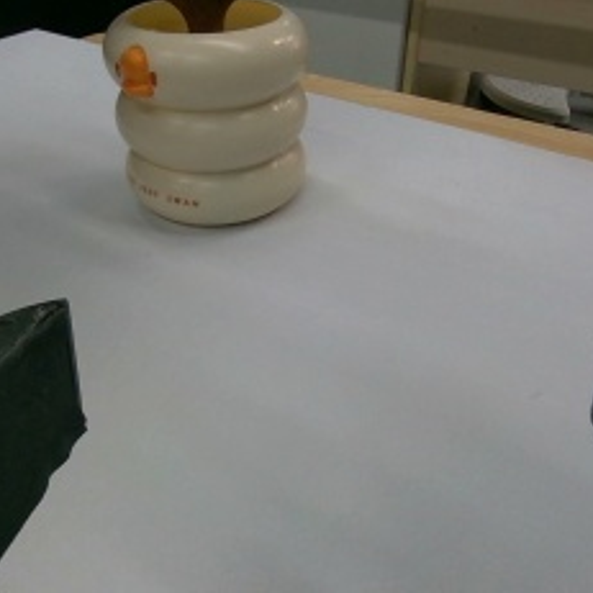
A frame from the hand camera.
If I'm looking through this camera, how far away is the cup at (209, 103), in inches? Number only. 10.1
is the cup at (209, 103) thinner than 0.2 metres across Yes
